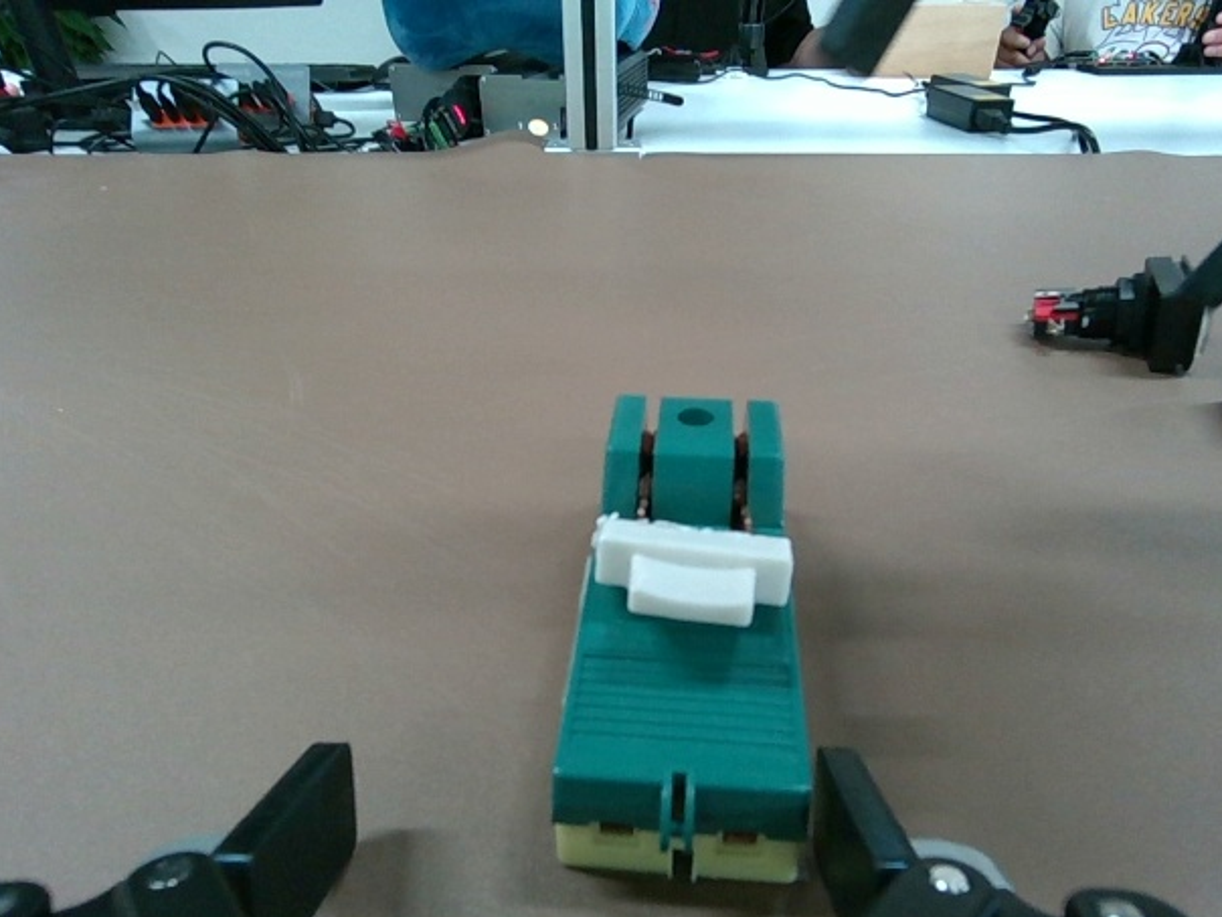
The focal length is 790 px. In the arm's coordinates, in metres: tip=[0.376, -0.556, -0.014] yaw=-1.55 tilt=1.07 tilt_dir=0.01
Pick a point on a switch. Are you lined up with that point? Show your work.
Switch: at (684, 681)
Going straight down, the gripper lands at: (584, 791)
Gap right in the image ≈ 0.020 m
Gap up in the image ≈ -0.003 m
Image right, in the arm's axes = (cos(yaw), sin(yaw)) = (cos(-1.55), sin(-1.55)) = (0.021, -1.000)
Image up, in the arm's axes = (-sin(yaw), cos(yaw)) = (1.000, 0.021)
Move = gap right × image right + gap up × image up = 0.020 × (0.021, -1.000) + (-0.003) × (1.000, 0.021) = (-0.003, -0.020) m
Target = tip + move = (0.376, -0.556) + (-0.003, -0.020) = (0.373, -0.576) m
Length of the move = √((-0.003)² + (-0.020)²) = 0.02022 m
Lined up (within 0.02 m)? 0.02022 ≥ 0.02, so no
